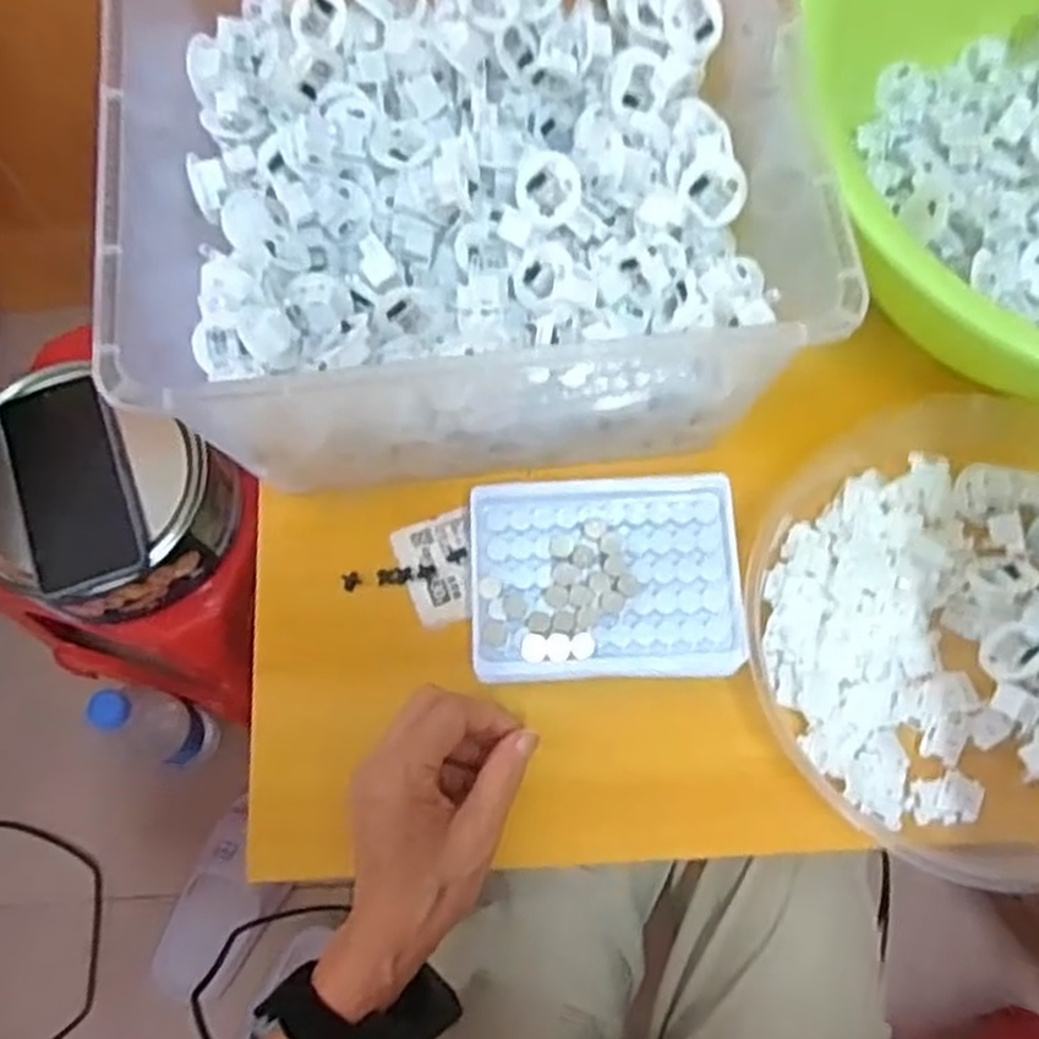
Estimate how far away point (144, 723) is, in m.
0.79
